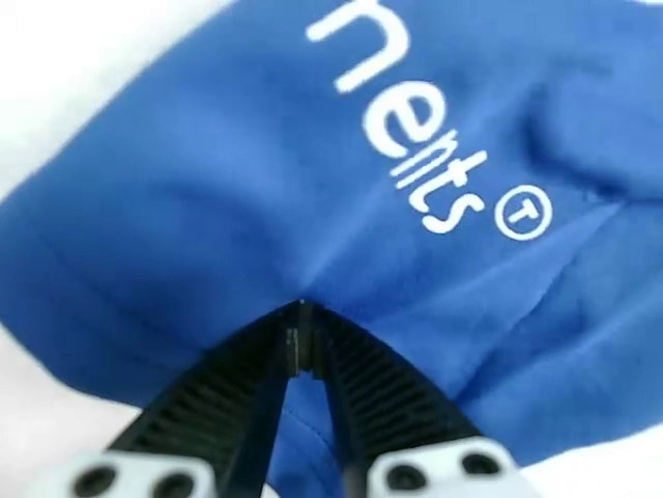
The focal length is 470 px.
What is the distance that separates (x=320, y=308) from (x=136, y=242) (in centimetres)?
4.9

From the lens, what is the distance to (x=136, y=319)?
0.394 ft

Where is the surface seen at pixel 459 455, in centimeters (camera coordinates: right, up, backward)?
(2.1, -3.4, -7.6)

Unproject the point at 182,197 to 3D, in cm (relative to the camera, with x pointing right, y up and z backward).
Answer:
(-3.5, 1.2, -11.0)

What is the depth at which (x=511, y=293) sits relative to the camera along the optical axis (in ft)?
0.441

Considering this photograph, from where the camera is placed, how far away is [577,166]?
0.121 m

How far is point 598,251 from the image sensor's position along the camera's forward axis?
132 millimetres

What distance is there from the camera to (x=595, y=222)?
13.1cm

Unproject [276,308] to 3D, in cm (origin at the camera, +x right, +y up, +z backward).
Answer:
(-1.5, -1.6, -12.8)

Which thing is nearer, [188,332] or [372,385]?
[372,385]

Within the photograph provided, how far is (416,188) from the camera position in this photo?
121 millimetres

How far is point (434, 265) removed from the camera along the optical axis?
0.129 meters

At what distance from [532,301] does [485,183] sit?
3.9 cm

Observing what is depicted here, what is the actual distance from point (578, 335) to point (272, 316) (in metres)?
0.089

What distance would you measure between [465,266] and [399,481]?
0.231 ft

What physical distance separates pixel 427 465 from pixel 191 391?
0.047 meters

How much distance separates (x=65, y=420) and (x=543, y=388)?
0.448 ft

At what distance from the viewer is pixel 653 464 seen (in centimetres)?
16.3

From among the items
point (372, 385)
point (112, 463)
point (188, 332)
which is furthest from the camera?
point (188, 332)

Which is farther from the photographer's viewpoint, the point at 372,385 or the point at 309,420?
the point at 309,420

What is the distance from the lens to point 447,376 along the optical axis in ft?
0.458

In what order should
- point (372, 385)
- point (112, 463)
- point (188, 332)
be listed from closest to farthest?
point (112, 463) < point (372, 385) < point (188, 332)

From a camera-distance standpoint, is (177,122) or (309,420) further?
(309,420)
